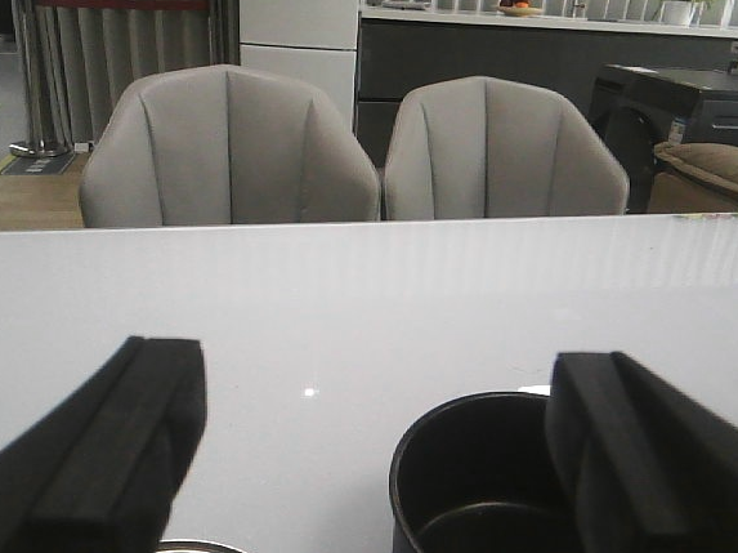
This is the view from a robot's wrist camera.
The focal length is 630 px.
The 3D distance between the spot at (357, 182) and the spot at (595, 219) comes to 40.2 cm.
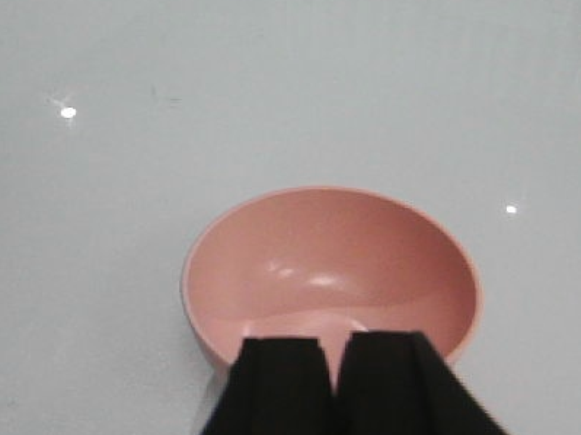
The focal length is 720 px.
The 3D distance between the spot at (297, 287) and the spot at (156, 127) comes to 20.5 cm.
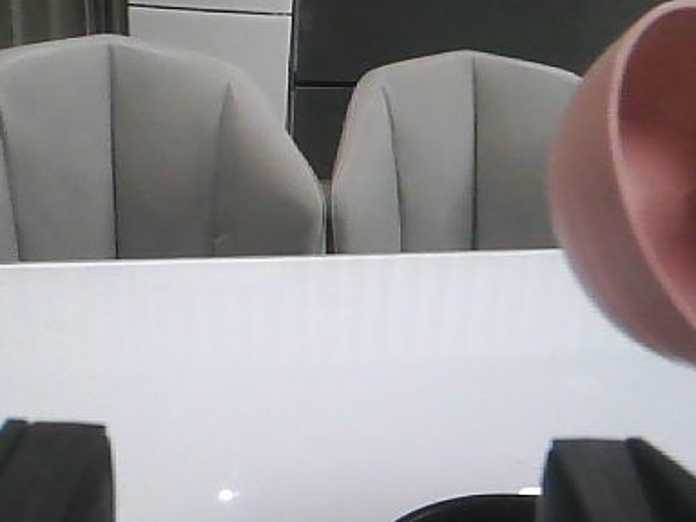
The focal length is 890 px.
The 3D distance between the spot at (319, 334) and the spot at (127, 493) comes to 26.4 cm.
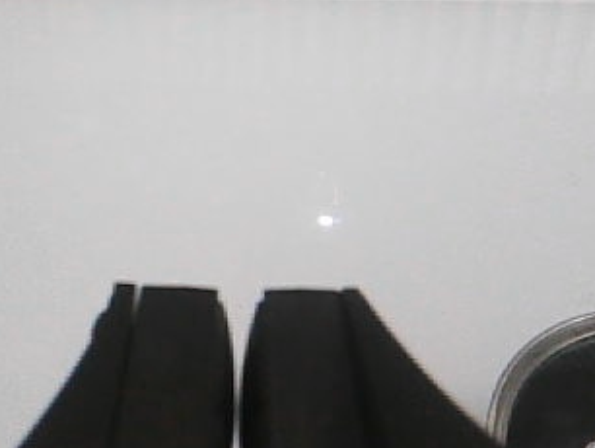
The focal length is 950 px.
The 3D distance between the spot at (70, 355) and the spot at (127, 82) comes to 28.9 cm.
